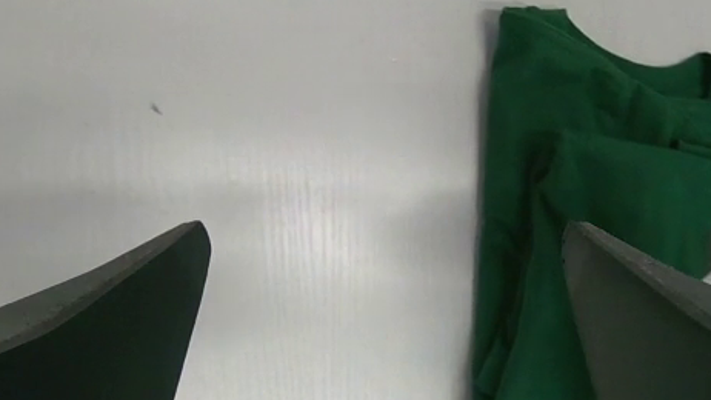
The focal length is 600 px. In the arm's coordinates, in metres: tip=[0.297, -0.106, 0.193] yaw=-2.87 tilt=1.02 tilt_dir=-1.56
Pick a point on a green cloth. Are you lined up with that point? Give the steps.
Green cloth: pixel (624, 146)
Where the gripper would land if it went straight down: (239, 227)
Gap right in the image ~ 0.231 m
Gap up in the image ~ 0.050 m
Image right, in the arm's axes = (cos(yaw), sin(yaw)) = (cos(-2.87), sin(-2.87)) = (-0.963, -0.268)
Image up, in the arm's axes = (-sin(yaw), cos(yaw)) = (0.268, -0.963)
Move = gap right * image right + gap up * image up = 0.231 * (-0.963, -0.268) + 0.050 * (0.268, -0.963) = (-0.209, -0.110) m
New position = tip + move = (0.297, -0.106) + (-0.209, -0.110) = (0.088, -0.216) m
Distance to move = sqrt((-0.209)**2 + (-0.110)**2) = 0.236 m
Lined up (within 0.02 m)? 0.236 >= 0.02, so no
